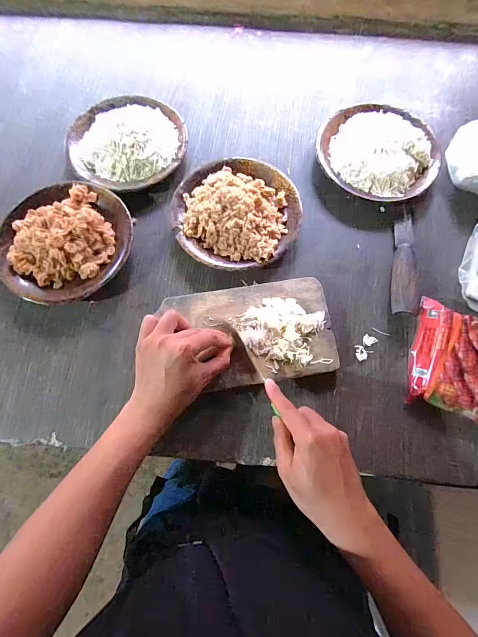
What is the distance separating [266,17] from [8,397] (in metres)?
0.786

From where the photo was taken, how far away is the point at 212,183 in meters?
0.496

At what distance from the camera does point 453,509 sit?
0.873 m

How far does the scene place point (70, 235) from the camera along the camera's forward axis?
45.3 cm

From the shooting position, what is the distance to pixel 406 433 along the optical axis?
418 mm

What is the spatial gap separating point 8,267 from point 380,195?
1.769ft

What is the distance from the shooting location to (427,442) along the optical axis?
41.3 cm

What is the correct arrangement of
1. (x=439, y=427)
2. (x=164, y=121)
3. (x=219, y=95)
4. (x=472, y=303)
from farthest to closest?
(x=219, y=95) > (x=164, y=121) > (x=472, y=303) > (x=439, y=427)

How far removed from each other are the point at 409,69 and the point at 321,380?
1.943ft

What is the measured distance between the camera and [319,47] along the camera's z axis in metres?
0.623

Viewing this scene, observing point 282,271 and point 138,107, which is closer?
point 282,271

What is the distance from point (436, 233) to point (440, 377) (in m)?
0.227

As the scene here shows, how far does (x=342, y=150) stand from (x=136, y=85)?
1.260 ft

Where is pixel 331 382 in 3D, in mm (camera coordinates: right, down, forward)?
(120, 83, 435)

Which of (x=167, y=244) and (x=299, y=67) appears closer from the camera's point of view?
(x=167, y=244)

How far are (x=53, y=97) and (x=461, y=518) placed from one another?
1303 mm

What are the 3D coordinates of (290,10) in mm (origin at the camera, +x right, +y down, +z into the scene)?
(97, -577, 624)

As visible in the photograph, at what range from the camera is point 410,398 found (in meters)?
0.423

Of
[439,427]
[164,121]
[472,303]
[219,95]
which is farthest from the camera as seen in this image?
[219,95]

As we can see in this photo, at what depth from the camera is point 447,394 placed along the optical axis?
0.409 m

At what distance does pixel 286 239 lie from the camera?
0.469m

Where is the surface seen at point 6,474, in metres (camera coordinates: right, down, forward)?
(-0.872, 0.587, 1.253)

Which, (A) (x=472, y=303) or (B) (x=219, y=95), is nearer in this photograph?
(A) (x=472, y=303)
